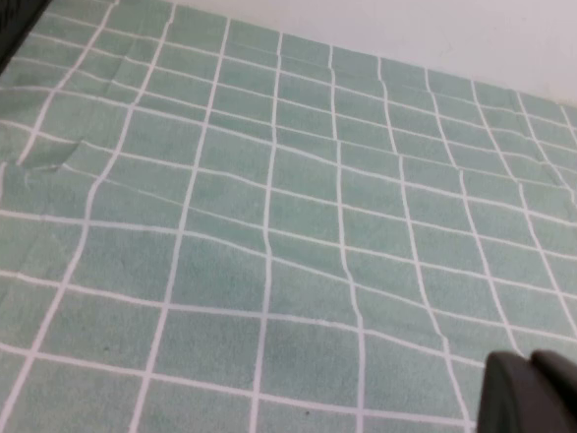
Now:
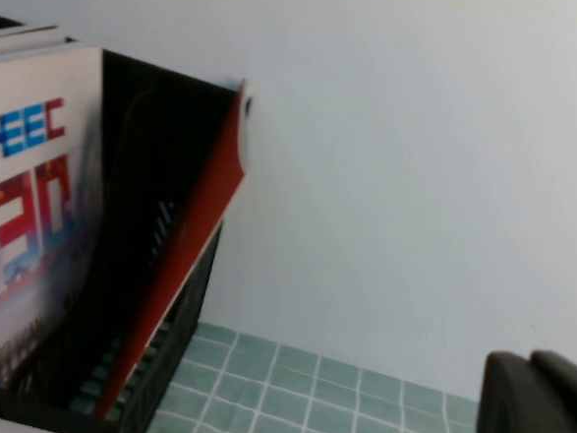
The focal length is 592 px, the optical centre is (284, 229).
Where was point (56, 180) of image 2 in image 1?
out of view
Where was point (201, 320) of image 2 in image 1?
out of view
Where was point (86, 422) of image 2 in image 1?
out of view
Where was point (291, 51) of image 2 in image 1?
out of view
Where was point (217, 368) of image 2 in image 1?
[94, 24]
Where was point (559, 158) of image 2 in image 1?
out of view
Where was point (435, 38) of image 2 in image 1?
out of view
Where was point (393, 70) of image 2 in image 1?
out of view
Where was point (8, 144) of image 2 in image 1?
out of view
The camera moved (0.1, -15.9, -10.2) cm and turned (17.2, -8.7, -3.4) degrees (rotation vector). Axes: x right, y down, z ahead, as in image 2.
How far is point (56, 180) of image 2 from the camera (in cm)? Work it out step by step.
In image 1: out of view, so can't triangulate
Depth ≈ 51.1 cm
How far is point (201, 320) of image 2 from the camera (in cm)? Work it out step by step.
In image 1: out of view, so can't triangulate
Depth ≈ 65.6 cm
